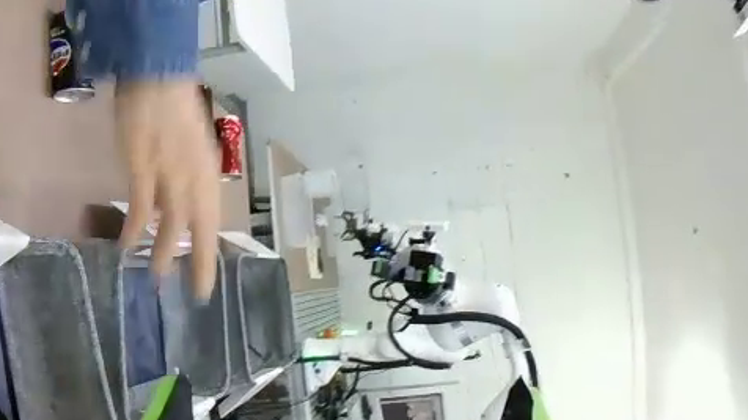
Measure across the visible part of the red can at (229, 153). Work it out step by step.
Real size ≈ 13.1 cm
Opposite edges: (229, 115), (229, 178)
Size in the image = 178 − 115 = 63 px
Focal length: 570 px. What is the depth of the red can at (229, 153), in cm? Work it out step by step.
Distance = focal length × real size / size in the image = 570 × 13.1 / 63 = 118.5 cm
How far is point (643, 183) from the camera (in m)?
2.850
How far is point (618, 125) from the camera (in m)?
3.122
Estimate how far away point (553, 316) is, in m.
3.300
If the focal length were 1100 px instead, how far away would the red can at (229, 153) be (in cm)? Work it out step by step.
Distance = focal length × real size / size in the image = 1100 × 13.1 / 63 = 228.7 cm
